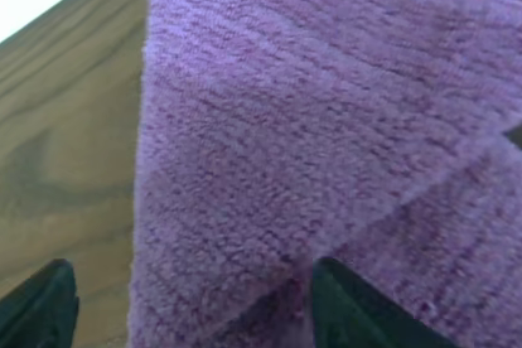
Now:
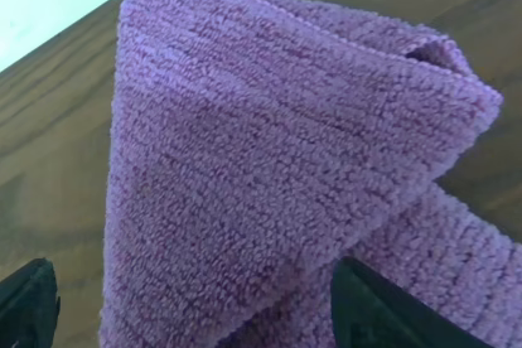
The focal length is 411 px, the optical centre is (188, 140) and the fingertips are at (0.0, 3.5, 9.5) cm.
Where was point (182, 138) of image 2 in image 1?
[221, 82]
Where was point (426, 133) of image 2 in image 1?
[502, 77]
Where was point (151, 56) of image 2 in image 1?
out of view
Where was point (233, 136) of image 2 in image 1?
[278, 81]
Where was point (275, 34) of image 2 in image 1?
out of view
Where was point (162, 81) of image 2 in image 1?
[200, 21]
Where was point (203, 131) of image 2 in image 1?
[245, 76]
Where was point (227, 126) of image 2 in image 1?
[272, 70]
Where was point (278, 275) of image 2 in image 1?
[326, 229]
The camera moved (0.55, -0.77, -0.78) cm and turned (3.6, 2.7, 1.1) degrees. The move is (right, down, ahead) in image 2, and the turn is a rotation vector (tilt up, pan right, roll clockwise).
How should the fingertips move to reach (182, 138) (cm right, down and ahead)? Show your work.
Match in image 1: (221, 82)
Lens distortion: small
Without the rotation = (221, 82) rotated by (-3.6, -2.7, -1.1) degrees = (201, 108)
Shift in y = 108 − 138 = -30 px
Pixels from centre = 108 − 140 = -32 px
Depth = (focal length × move down − pixels from centre × move ahead) ÷ shift = (411 × (-0.77) − (-32) × (-0.78)) ÷ (-30) = (-316.47 − 24.96) ÷ (-30) = -341.43 ÷ (-30) = 11.4 cm
Right of the camera = (x − centre x) × depth ÷ focal length = (182 − 188) × 11.4 ÷ 411 = -0.2 cm
Down from the camera = (y − centre y) × depth ÷ focal length = (138 − 140) × 11.4 ÷ 411 = -0.1 cm
From the fingertips = (right, down, depth) − fingertips = (-0.2, -0.1, 11.4) − (0.0, 3.5, 9.5) = (-0.2, -3.6, 1.9) cm
Between the fingers? no
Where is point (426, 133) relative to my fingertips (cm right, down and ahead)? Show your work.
Match in image 1: (502, 77)
Lens distortion: small
Without the rotation = (502, 77) rotated by (-3.6, -2.7, -1.1) degrees = (469, 99)
Shift in x = 469 − 426 = 43 px
Pixels from centre = 469 − 188 = 281 px
Depth = (focal length × move right − pixels from centre × move ahead) ÷ shift = (411 × 0.55 − 281 × (-0.78)) ÷ 43 = (226.05 − (-219.18)) ÷ 43 = 445.23 ÷ 43 = 10.4 cm
Right of the camera = (x − centre x) × depth ÷ focal length = (426 − 188) × 10.4 ÷ 411 = 6.0 cm
Down from the camera = (y − centre y) × depth ÷ focal length = (133 − 140) × 10.4 ÷ 411 = -0.2 cm
From the fingertips = (right, down, depth) − fingertips = (6.0, -0.2, 10.4) − (0.0, 3.5, 9.5) = (6.0, -3.7, 0.9) cm
Between the fingers? no
